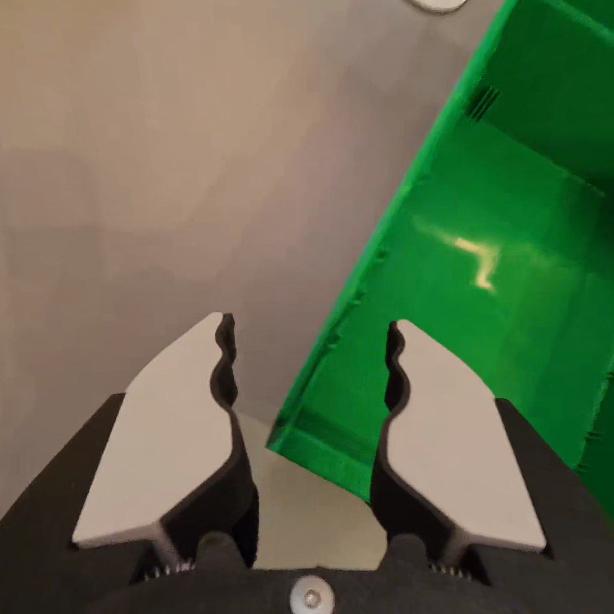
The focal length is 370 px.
Please tell me the depth of pixel (350, 380) as seen from the camera.
1. 14 centimeters
2. 23 centimeters
3. 65 centimeters
4. 39 centimeters
=> 2
Please tell me the depth of pixel (104, 444) as seen from the camera.
1. 5 centimeters
2. 3 centimeters
3. 11 centimeters
4. 7 centimeters
=> 4
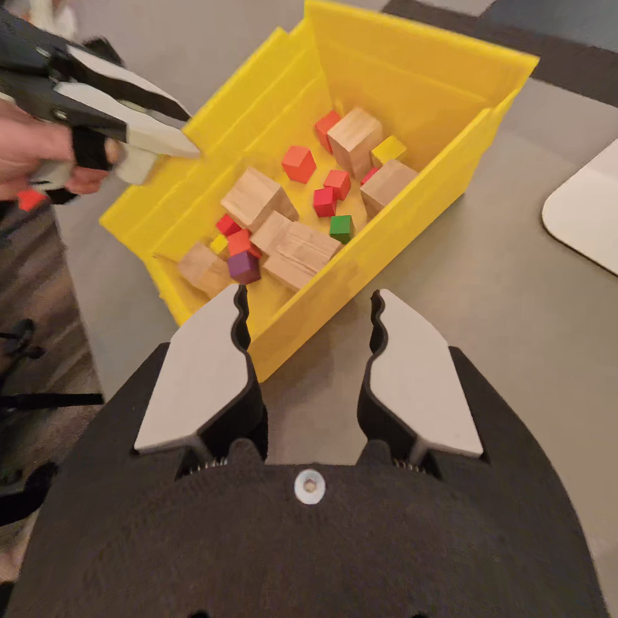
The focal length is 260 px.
Please tell me the depth of pixel (482, 232) as seen from the camera.
1. 38 centimeters
2. 23 centimeters
3. 106 centimeters
4. 63 centimeters
=> 2
Please tell me the depth of pixel (93, 197) as seen from the camera.
1. 48 centimeters
2. 24 centimeters
=> 1
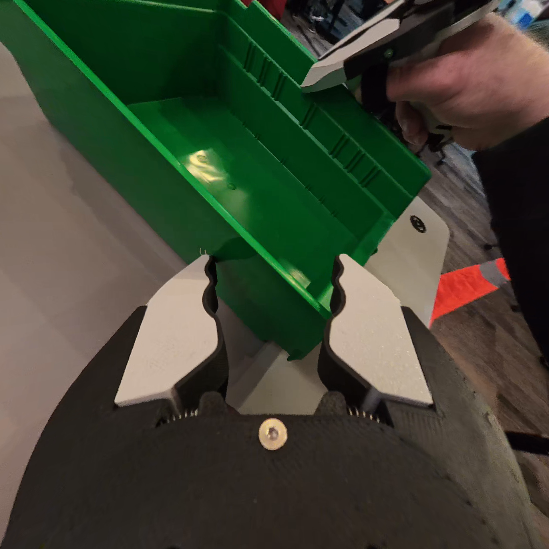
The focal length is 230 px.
Please tell me the depth of pixel (494, 189) as seen from the camera.
1. 20 centimeters
2. 11 centimeters
3. 6 centimeters
4. 4 centimeters
=> 1
Please tell me the depth of pixel (473, 314) as seen from the camera.
1. 76 centimeters
2. 165 centimeters
=> 2
